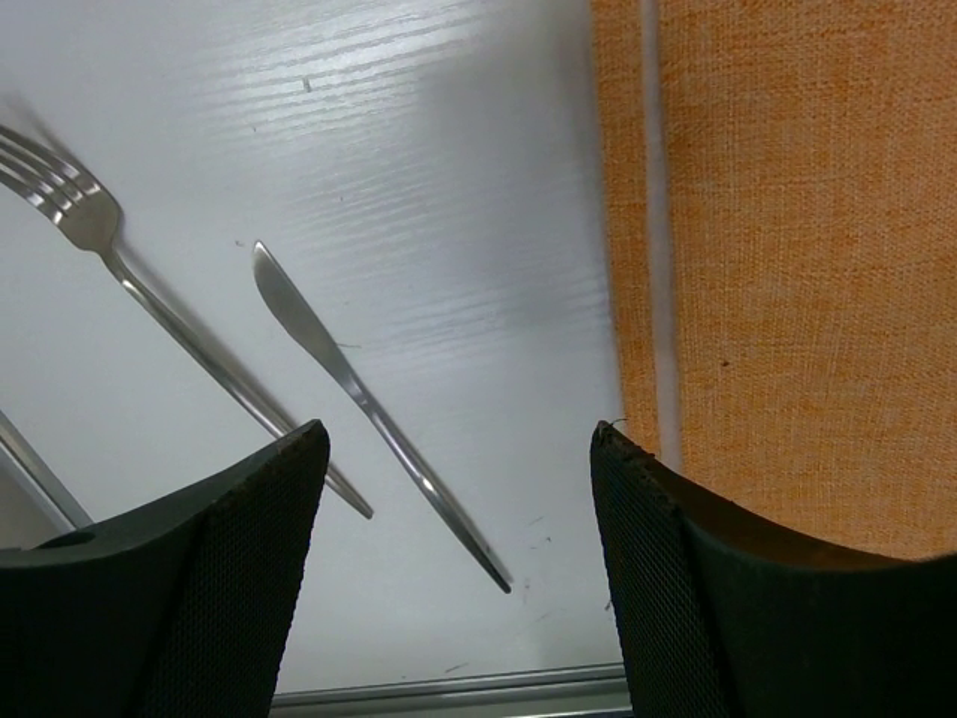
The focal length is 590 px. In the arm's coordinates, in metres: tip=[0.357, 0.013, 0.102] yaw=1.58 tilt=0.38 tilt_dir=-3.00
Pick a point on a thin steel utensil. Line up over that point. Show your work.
Thin steel utensil: pixel (65, 193)
Where the gripper would land: (476, 295)
Gap right in the picture: about -0.150 m
Gap up in the picture: about 0.037 m
Picture right, in the arm's axes = (cos(yaw), sin(yaw)) = (cos(1.58), sin(1.58)) = (-0.009, 1.000)
Picture up, in the arm's axes = (-sin(yaw), cos(yaw)) = (-1.000, -0.009)
Move = gap right * picture right + gap up * picture up = -0.150 * (-0.009, 1.000) + 0.037 * (-1.000, -0.009) = (-0.036, -0.150) m
Goal = tip + move = (0.357, 0.013) + (-0.036, -0.150) = (0.321, -0.137) m
Length of the move = sqrt((-0.036)^2 + (-0.150)^2) = 0.154 m
Lined up already (within 0.02 m)? 0.154 >= 0.02, so no
